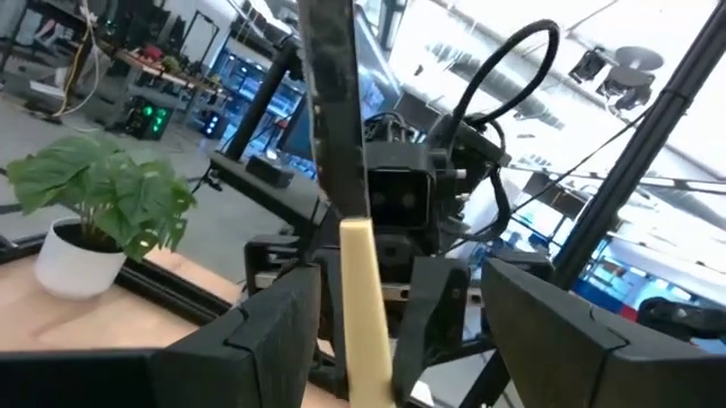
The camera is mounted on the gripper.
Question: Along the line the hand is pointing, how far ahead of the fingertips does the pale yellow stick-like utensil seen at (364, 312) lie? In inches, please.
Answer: 0.3 in

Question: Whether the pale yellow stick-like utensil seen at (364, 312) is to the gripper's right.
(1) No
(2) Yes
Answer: 1

